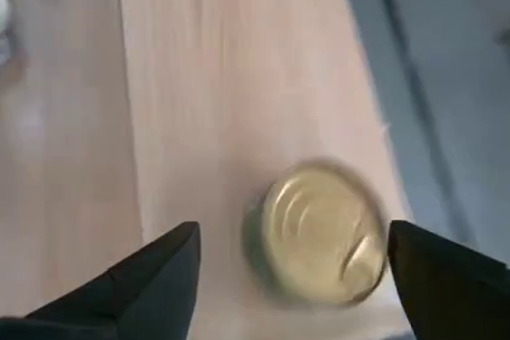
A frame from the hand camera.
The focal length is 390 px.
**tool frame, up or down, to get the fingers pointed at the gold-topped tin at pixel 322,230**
Down.

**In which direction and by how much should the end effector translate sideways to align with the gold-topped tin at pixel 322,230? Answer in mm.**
23 millimeters to the right.

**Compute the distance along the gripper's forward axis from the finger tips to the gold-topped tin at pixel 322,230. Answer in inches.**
~4.1 inches.

